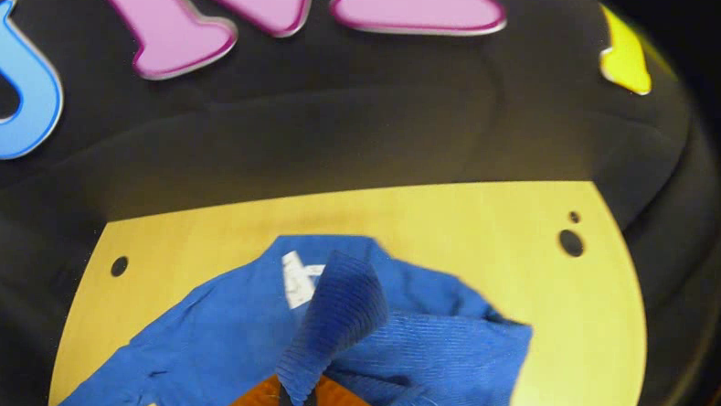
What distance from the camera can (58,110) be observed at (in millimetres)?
214

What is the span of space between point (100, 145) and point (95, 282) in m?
0.394

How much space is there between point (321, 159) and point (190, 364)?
0.401 metres

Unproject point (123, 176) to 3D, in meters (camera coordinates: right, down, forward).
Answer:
(-0.394, -0.073, 0.377)

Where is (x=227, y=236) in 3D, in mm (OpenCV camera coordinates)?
(-233, 64, 472)

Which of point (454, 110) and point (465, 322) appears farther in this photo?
point (454, 110)

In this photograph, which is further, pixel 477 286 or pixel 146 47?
pixel 477 286

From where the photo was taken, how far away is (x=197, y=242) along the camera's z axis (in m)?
0.470

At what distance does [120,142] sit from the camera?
0.312 meters

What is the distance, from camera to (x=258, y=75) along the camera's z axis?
0.281 metres

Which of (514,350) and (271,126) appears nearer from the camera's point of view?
(514,350)

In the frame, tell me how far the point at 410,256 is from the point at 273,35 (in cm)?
36.1

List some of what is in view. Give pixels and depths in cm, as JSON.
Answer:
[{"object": "blue jacket", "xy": [240, 343], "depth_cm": 32.7}, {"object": "yellow wooden tabletop", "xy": [514, 279], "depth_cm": 37.3}]

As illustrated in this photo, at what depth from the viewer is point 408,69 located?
11.60 inches

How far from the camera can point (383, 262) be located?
39.2cm

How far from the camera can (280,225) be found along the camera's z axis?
47.8 cm

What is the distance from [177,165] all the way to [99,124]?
0.498 feet

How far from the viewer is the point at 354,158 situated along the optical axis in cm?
43.6
